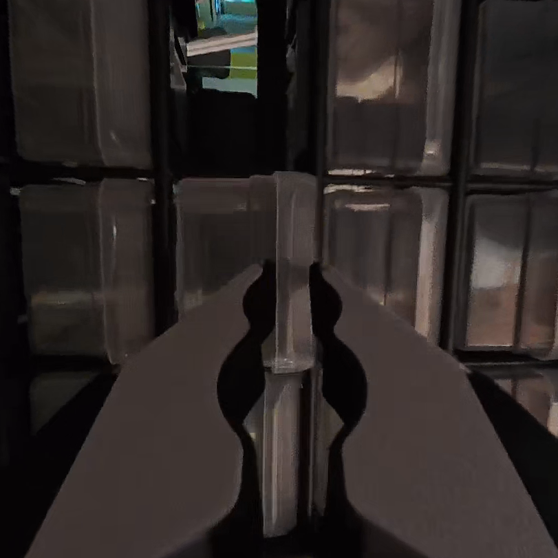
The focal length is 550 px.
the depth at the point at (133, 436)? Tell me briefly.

The depth is 8.2 cm.

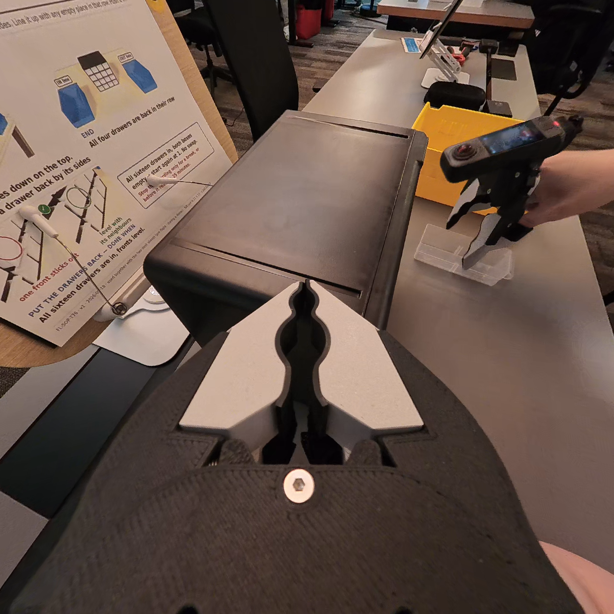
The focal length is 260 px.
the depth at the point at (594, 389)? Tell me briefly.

The depth is 34.2 cm.

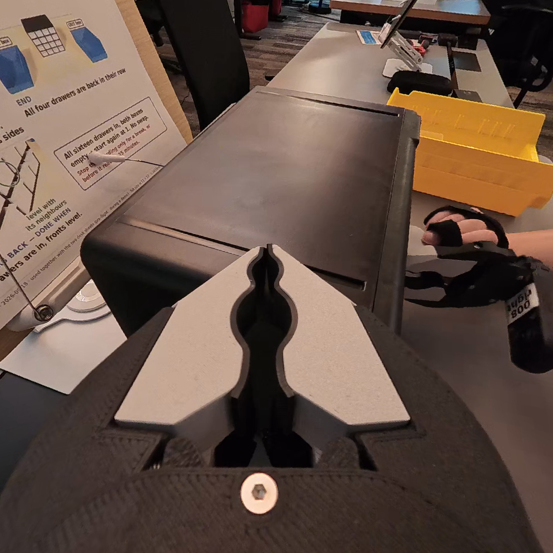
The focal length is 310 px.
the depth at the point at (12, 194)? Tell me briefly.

The depth is 20.7 cm.

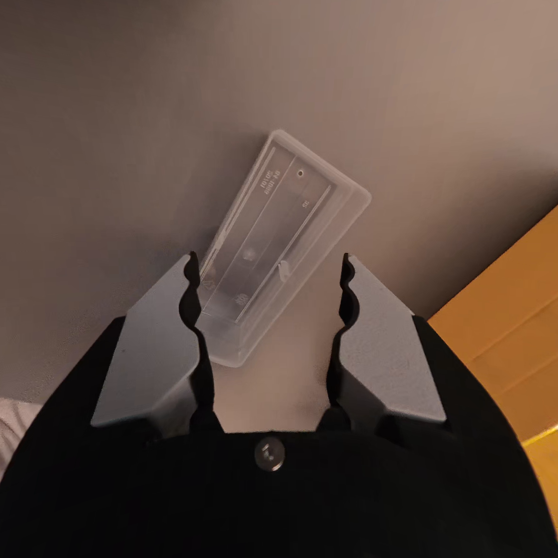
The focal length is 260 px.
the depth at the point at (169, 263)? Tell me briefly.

The depth is 17.8 cm.

